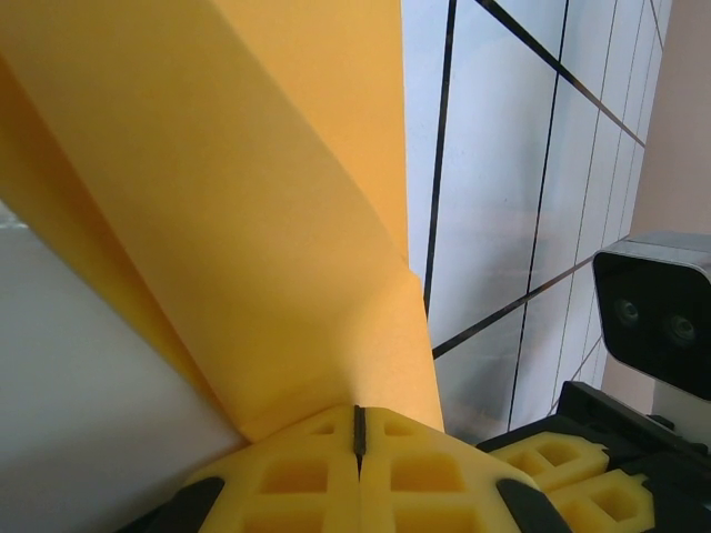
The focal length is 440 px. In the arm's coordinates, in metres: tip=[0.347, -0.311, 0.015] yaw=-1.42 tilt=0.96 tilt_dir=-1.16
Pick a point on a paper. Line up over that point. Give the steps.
Paper: at (267, 223)
Where the gripper would land: (337, 419)
Offset right in the picture: about -0.021 m
Offset up in the picture: about 0.047 m
Picture right, in the arm's axes = (cos(yaw), sin(yaw)) = (cos(-1.42), sin(-1.42)) = (0.150, -0.989)
Picture up, in the arm's axes = (-sin(yaw), cos(yaw)) = (0.989, 0.150)
Move = offset right * picture right + offset up * picture up = -0.021 * (0.150, -0.989) + 0.047 * (0.989, 0.150) = (0.043, 0.028) m
Goal = tip + move = (0.347, -0.311) + (0.043, 0.028) = (0.390, -0.283) m
Length of the move = sqrt(0.043^2 + 0.028^2) = 0.051 m
Lined up before the move (within 0.02 m)? 0.051 >= 0.02, so no
